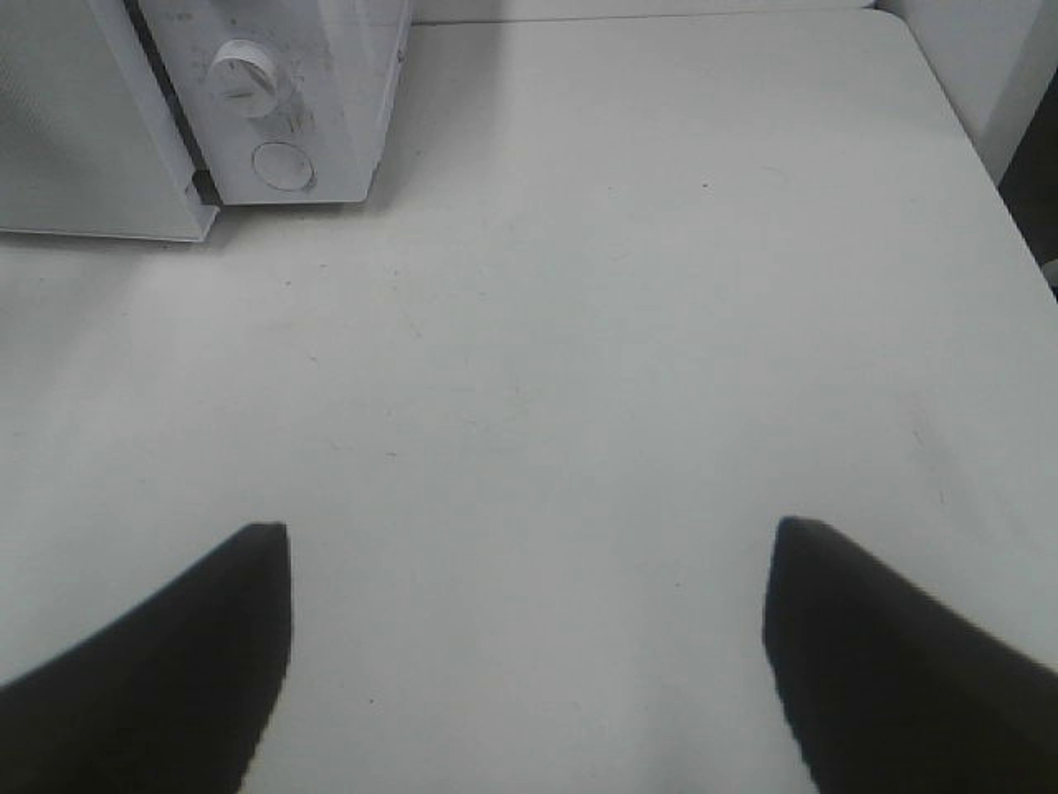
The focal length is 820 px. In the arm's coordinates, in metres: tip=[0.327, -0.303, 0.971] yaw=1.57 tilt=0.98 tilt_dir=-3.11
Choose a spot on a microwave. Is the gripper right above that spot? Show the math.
Microwave: at (314, 73)
Where the gripper would land: below the image
Error right in the image: about -0.118 m
Error up in the image: about 0.347 m
Image right, in the arm's axes = (cos(yaw), sin(yaw)) = (cos(1.57), sin(1.57)) = (0.001, 1.000)
Image up, in the arm's axes = (-sin(yaw), cos(yaw)) = (-1.000, 0.001)
Move = error right * image right + error up * image up = -0.118 * (0.001, 1.000) + 0.347 * (-1.000, 0.001) = (-0.347, -0.118) m
New position = tip + move = (0.327, -0.303) + (-0.347, -0.118) = (-0.020, -0.421) m
Length of the move = sqrt((-0.347)^2 + (-0.118)^2) = 0.367 m
Lined up (within 0.02 m)? 0.367 >= 0.02, so no
